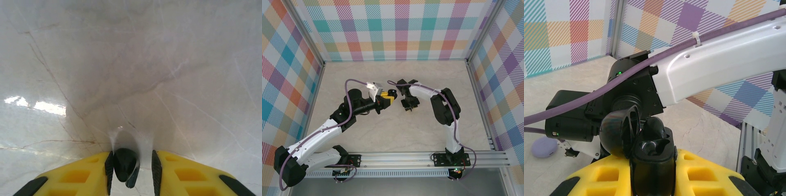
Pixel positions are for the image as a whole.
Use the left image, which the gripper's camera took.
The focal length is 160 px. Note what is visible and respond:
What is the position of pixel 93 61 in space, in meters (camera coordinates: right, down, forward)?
(-0.015, -0.015, 0.068)

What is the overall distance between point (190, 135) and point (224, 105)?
0.024m

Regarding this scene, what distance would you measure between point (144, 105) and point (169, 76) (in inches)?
0.72

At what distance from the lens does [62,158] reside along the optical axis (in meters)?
0.090

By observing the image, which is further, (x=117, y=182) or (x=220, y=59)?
(x=117, y=182)

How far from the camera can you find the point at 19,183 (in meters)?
0.095

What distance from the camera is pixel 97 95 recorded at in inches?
2.94

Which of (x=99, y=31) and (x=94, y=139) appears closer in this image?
(x=99, y=31)

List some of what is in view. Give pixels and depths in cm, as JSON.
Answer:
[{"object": "black earbud", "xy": [124, 161], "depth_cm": 8.4}, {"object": "tabletop", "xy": [131, 61], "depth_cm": 6.9}]

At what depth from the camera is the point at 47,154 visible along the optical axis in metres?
0.088

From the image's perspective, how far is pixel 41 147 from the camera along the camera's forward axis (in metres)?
0.085

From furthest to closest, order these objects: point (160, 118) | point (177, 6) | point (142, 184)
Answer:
point (142, 184), point (160, 118), point (177, 6)

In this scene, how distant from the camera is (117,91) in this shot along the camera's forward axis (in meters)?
0.074

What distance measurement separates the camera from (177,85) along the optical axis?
76 millimetres

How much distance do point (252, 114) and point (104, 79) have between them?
0.082 m

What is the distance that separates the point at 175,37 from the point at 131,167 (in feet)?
0.221

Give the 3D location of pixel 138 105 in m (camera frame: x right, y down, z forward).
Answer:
(0.004, 0.003, 0.079)

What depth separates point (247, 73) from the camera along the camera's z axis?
0.076m
